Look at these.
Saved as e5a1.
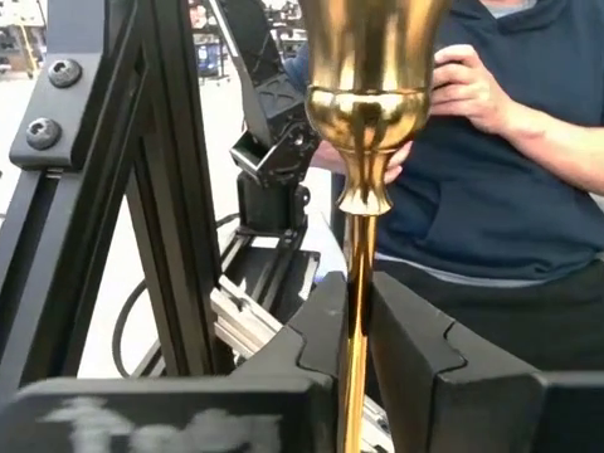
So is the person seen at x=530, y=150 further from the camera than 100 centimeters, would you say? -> no
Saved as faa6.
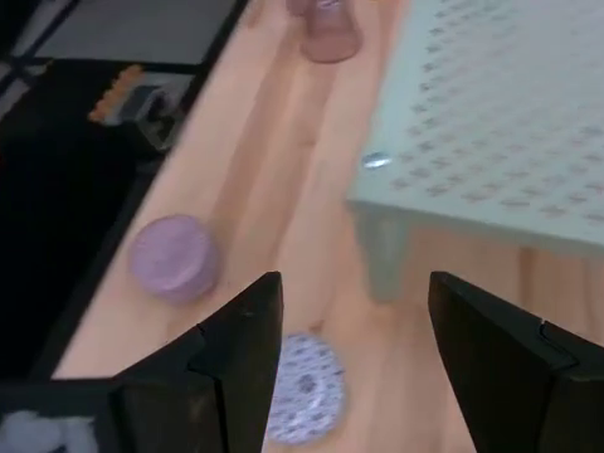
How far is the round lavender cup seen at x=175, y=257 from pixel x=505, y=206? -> 21.9 centimeters
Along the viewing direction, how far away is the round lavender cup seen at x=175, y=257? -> 29.6 centimeters
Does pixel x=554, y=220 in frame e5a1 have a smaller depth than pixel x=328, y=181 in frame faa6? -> no
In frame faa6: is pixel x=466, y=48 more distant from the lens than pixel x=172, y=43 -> no
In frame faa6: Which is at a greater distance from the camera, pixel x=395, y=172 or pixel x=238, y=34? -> pixel x=238, y=34
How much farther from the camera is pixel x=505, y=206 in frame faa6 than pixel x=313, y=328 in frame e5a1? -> 9.5 centimeters
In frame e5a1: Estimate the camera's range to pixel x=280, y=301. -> 37.8 centimeters
